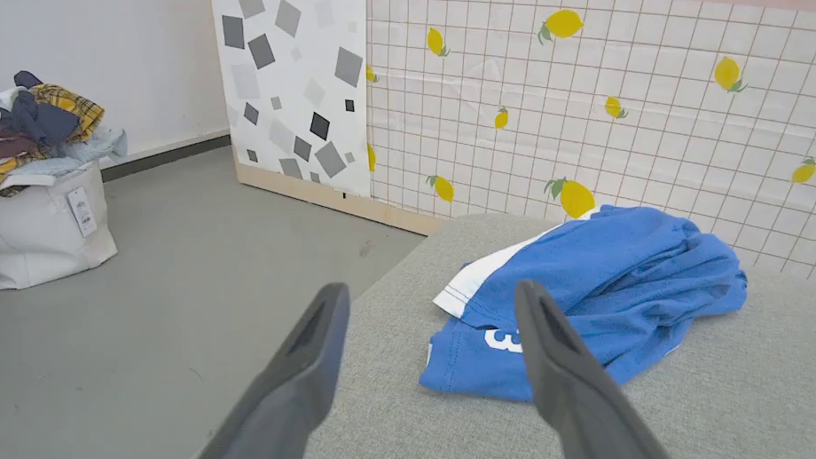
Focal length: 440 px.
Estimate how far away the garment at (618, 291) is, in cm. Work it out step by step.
Real span ≈ 25.2 cm
Endpoints: (420, 377), (727, 245)
Span in the image = sqrt((727 - 420)^2 + (377 - 245)^2) = 334 px
Depth = focal length * real span / span in the image = 440 * 25.2 / 334 = 33.2 cm
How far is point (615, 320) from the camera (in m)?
0.304
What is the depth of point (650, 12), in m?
0.781
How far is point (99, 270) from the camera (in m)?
1.110
